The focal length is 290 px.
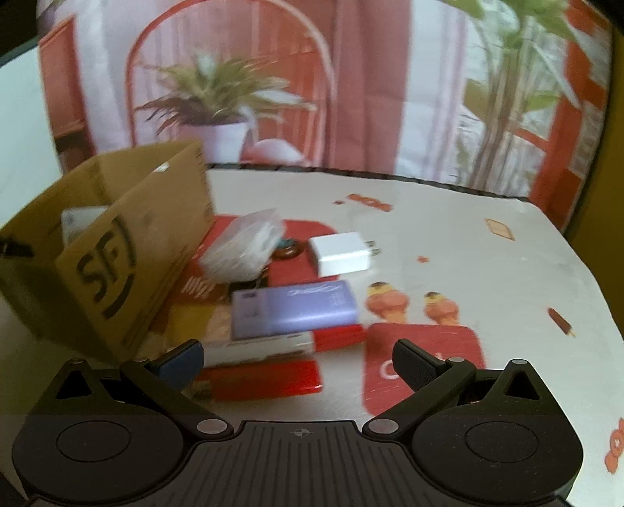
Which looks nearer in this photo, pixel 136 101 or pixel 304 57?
pixel 304 57

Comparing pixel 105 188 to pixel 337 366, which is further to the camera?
pixel 105 188

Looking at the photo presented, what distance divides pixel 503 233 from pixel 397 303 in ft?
0.759

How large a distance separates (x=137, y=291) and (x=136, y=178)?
0.182 m

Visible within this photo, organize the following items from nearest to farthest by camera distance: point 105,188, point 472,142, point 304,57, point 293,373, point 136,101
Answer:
point 293,373, point 105,188, point 304,57, point 472,142, point 136,101

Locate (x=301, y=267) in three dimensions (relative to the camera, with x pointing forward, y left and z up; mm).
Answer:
(269, -3, 5)

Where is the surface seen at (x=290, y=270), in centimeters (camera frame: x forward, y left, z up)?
(26.7, 0.7, 0.2)

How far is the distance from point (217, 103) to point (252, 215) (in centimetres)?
29.7

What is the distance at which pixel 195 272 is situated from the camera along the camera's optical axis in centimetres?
26.8

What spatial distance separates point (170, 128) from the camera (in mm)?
482

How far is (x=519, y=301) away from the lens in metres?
0.231

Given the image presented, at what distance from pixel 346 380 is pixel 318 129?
405mm

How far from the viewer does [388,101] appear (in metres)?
0.383

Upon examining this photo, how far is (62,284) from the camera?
0.412ft

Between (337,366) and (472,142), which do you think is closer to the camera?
(337,366)

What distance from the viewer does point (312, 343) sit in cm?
19.2

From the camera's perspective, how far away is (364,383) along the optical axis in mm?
181

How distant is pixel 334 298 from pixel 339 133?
34.2cm

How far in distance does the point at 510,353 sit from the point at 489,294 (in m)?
0.071

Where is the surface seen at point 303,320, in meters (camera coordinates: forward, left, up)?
(0.200, -0.004, -0.033)

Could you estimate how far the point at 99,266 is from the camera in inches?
5.93

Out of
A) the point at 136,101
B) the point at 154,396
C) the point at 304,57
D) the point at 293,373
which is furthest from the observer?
the point at 136,101

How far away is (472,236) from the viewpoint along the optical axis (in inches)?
12.45
